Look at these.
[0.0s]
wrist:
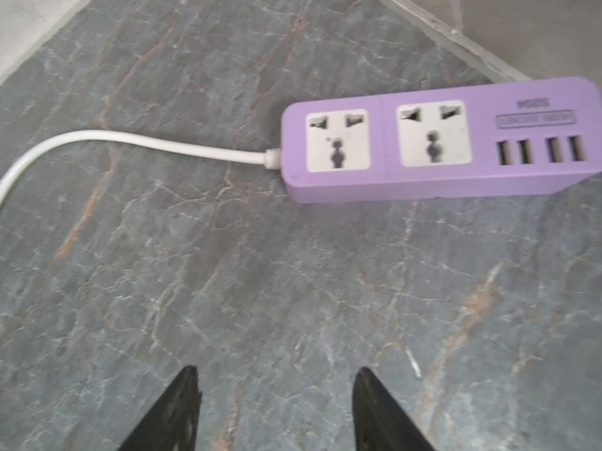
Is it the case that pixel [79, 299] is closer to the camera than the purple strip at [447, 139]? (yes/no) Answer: No.
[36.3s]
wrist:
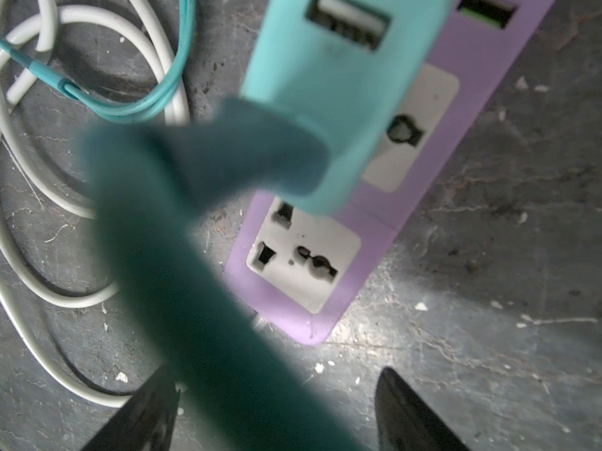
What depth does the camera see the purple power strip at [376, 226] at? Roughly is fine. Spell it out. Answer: Ten centimetres.
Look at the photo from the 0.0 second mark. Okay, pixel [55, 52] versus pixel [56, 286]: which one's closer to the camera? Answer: Pixel [56, 286].
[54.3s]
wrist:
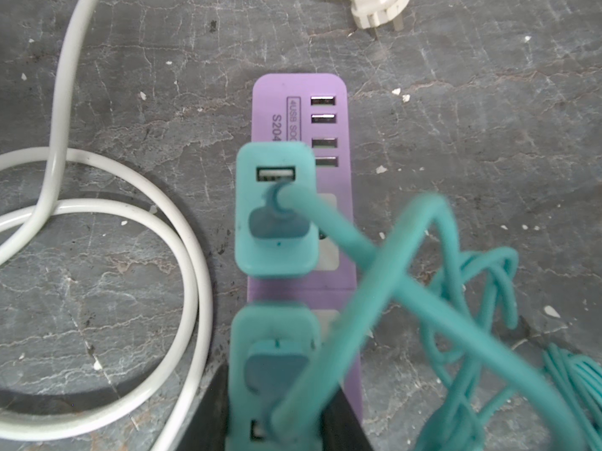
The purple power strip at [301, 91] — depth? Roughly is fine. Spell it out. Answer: Fourteen centimetres.
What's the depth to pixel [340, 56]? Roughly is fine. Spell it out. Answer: Nineteen centimetres.
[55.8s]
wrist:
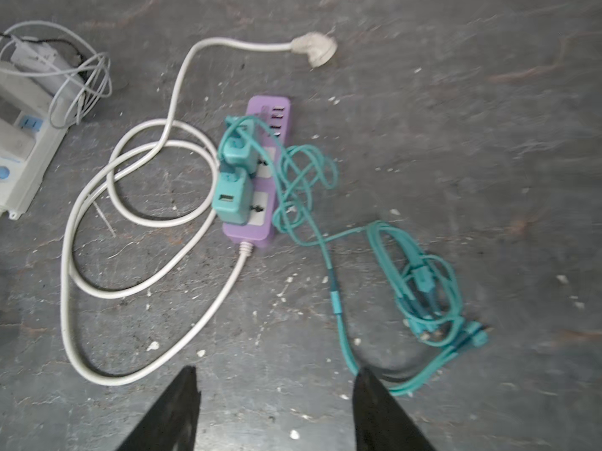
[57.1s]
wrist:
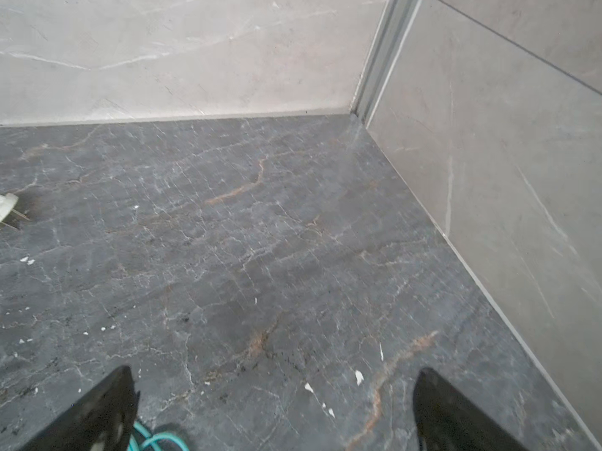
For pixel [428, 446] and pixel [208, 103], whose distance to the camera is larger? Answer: Pixel [208, 103].
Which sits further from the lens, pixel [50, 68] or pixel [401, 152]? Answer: Pixel [401, 152].
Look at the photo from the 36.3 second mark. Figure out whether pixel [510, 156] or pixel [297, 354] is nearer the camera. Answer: Pixel [510, 156].
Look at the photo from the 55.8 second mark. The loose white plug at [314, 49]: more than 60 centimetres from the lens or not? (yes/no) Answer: No.
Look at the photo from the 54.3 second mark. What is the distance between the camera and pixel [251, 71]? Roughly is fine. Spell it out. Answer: Eighteen centimetres.
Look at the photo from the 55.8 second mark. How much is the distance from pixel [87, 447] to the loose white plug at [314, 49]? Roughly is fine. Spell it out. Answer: Forty-six centimetres.
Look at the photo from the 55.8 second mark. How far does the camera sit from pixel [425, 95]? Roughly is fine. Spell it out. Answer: Thirty-five centimetres.
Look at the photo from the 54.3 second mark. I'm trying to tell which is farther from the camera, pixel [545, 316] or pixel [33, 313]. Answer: Pixel [545, 316].
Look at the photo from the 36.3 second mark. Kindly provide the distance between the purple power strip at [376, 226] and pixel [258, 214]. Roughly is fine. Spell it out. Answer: Four centimetres.
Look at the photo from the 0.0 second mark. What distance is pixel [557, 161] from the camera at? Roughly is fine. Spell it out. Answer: Fifteen centimetres.
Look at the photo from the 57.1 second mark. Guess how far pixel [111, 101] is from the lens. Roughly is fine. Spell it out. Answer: Forty centimetres.
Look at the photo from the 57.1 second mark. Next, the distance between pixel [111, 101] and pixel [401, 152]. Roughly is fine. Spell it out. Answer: Forty-eight centimetres.
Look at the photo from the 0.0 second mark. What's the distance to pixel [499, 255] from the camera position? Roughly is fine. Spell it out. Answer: Seventeen centimetres.
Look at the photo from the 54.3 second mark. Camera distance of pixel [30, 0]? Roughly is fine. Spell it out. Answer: Seventeen centimetres.
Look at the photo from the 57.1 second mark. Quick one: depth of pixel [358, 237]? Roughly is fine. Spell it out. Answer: Thirty-six centimetres.
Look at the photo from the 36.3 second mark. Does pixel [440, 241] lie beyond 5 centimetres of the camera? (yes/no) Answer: Yes.
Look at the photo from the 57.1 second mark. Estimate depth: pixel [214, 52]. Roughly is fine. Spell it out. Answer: Forty-one centimetres.
